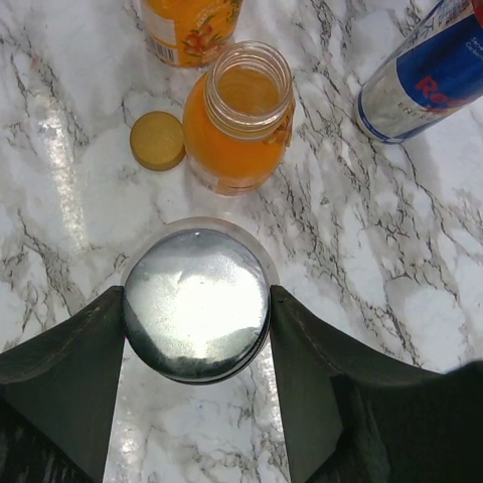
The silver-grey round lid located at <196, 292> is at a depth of 13.2 cm.
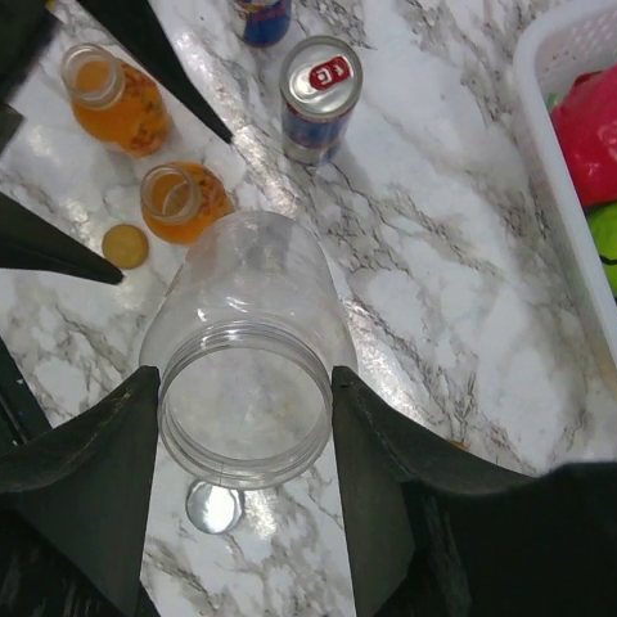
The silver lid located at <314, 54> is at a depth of 31.1 cm.
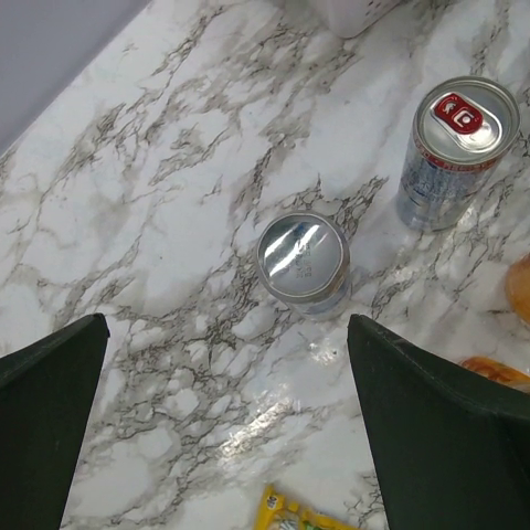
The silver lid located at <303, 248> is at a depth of 23.2 cm.
